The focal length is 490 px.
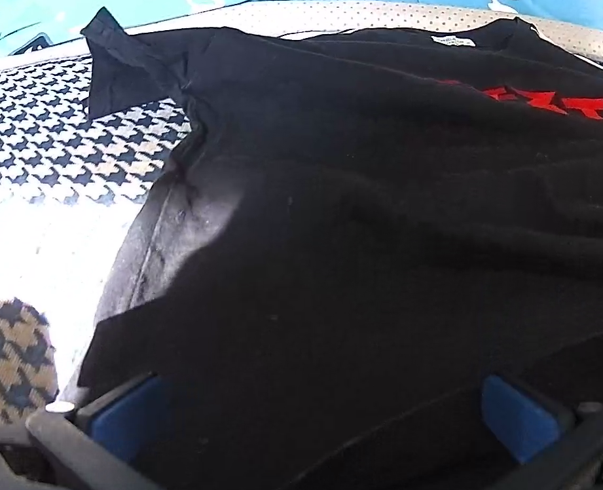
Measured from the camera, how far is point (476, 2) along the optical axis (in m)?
0.455

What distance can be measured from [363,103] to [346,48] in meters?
0.086

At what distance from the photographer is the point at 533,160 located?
0.271 m

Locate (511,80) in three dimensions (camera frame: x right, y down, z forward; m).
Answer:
(0.170, -0.136, 0.358)

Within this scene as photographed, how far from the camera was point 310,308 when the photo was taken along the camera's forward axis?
0.194 m

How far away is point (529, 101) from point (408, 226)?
202 millimetres

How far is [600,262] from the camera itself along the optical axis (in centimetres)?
19.8

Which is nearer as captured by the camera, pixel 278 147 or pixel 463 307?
pixel 463 307

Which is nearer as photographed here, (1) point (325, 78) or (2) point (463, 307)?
(2) point (463, 307)

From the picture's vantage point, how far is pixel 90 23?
266mm

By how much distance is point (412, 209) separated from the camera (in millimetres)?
225

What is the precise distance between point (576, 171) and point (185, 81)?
25.3 cm

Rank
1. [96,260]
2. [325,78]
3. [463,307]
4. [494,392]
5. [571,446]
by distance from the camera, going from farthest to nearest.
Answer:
[325,78] → [96,260] → [463,307] → [494,392] → [571,446]

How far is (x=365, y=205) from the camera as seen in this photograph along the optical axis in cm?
23.0

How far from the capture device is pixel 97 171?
29.1 cm

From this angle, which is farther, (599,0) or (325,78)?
(599,0)

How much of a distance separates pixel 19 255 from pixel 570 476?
261 millimetres

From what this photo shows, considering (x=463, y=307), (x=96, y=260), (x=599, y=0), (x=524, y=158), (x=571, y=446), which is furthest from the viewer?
(x=599, y=0)

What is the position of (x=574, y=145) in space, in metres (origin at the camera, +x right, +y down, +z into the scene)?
(0.181, -0.069, 0.285)

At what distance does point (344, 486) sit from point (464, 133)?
234 millimetres

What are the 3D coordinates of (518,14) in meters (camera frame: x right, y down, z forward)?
(0.228, -0.250, 0.443)

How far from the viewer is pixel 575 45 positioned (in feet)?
1.440

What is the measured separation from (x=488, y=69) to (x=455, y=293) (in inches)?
10.05
